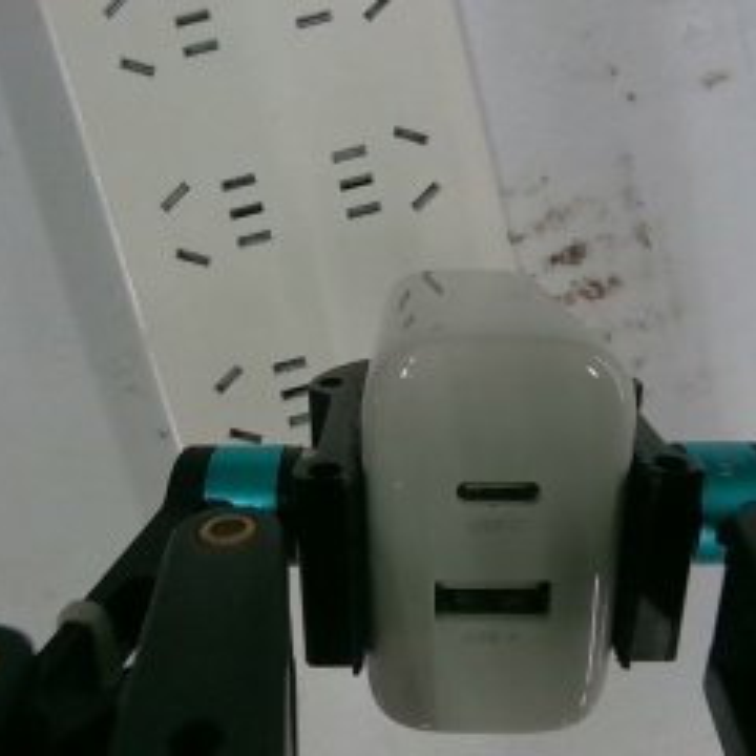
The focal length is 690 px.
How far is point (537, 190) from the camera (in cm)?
18.3
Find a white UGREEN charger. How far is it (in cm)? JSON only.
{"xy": [502, 414], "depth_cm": 7.6}
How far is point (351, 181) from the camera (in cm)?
15.3
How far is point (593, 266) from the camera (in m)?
0.186
